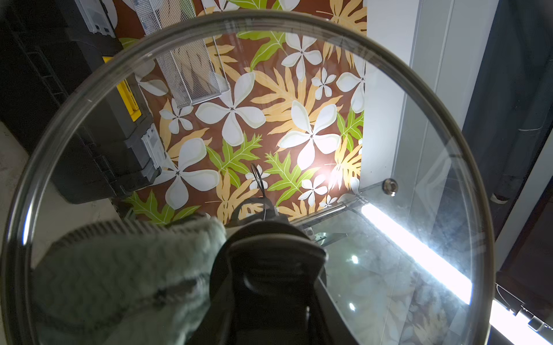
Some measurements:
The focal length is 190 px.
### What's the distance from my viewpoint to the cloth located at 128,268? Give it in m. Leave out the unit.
0.103

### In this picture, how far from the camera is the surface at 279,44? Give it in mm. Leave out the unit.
609

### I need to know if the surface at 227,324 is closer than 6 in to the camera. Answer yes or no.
yes

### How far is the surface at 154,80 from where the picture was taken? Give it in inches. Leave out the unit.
21.7

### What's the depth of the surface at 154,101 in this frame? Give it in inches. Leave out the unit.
22.4

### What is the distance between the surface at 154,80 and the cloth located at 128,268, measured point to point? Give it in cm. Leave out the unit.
59.3

